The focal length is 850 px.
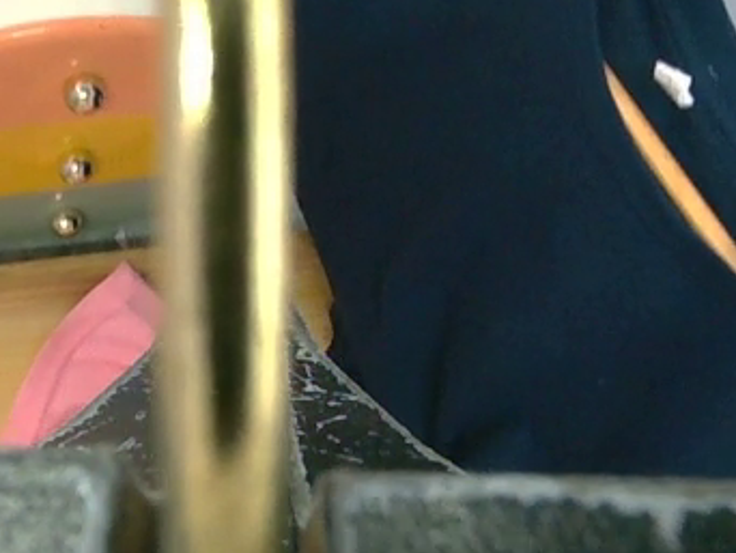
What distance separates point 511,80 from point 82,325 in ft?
1.143

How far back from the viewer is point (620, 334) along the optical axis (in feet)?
1.309

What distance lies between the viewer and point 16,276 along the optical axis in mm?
554

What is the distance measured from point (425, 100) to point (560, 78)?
0.080 m

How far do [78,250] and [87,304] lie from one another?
76 mm

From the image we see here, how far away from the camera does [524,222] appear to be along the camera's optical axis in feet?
1.342

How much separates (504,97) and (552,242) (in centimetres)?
7.1

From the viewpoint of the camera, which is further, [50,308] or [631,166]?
[50,308]

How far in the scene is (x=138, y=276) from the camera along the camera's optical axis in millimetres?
584

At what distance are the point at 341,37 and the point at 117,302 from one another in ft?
0.836

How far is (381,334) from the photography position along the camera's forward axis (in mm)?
540

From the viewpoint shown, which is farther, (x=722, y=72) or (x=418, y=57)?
(x=418, y=57)

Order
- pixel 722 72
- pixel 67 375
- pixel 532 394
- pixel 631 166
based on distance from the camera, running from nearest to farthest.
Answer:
pixel 722 72, pixel 631 166, pixel 532 394, pixel 67 375

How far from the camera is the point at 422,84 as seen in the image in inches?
16.33

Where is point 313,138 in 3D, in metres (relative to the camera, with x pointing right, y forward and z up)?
(-0.033, 0.506, 0.084)

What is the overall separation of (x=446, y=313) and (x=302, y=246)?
0.695 ft

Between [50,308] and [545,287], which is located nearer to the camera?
[545,287]

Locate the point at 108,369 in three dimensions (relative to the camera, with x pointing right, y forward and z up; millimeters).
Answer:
(-182, 582, -65)

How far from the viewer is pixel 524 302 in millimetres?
435

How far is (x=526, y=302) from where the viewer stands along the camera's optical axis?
17.09 inches

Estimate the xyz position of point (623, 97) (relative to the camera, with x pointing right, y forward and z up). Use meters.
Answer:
(0.102, 0.352, 0.073)

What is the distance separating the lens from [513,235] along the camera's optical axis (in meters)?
0.419

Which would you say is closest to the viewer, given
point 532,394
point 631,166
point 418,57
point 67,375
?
point 631,166
